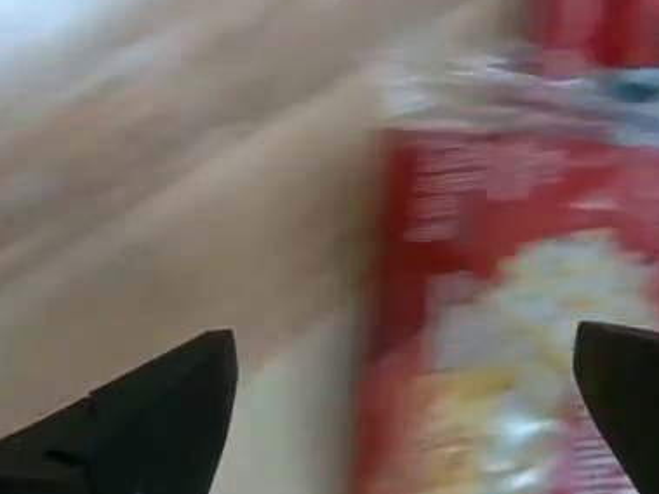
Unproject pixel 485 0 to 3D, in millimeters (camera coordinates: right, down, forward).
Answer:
(38, -59, 133)

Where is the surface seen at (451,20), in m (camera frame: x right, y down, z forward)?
(0.028, -0.052, 0.129)

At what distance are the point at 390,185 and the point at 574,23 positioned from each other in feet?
0.223

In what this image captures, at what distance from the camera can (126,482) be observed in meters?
0.071

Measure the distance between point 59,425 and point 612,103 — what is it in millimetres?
147

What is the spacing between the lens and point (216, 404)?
0.098m

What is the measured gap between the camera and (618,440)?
0.089 meters

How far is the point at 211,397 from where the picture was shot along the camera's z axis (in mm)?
96

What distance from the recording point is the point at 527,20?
14.0cm

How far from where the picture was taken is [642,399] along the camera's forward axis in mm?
81

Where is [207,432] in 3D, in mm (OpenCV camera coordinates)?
(-20, 31, 94)

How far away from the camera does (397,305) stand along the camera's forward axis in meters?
0.129

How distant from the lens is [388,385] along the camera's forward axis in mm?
130

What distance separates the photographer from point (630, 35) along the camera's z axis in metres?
0.146

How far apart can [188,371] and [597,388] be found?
0.069 metres
